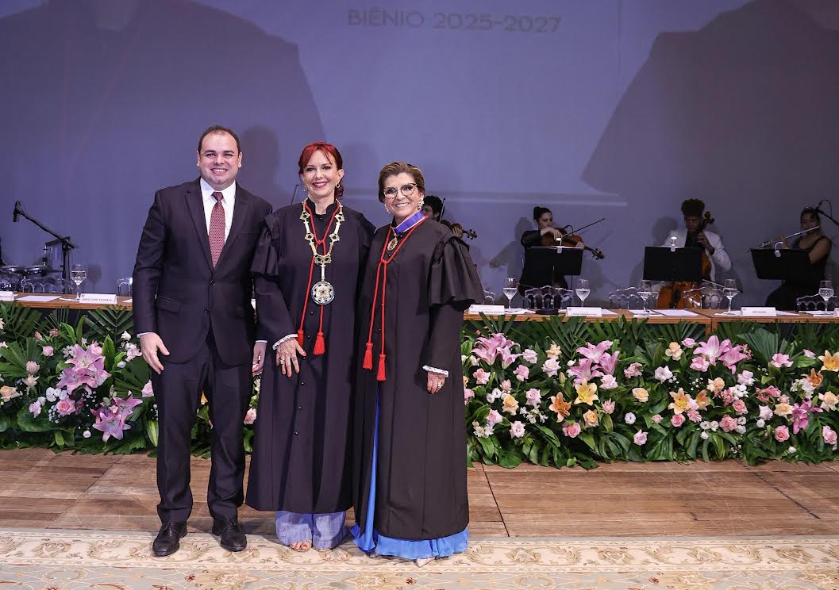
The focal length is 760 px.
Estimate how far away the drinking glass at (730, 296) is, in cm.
487.5
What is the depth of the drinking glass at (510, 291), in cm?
461.7
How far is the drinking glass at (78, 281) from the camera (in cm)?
467.6
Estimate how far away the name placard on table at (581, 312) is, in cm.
441.8
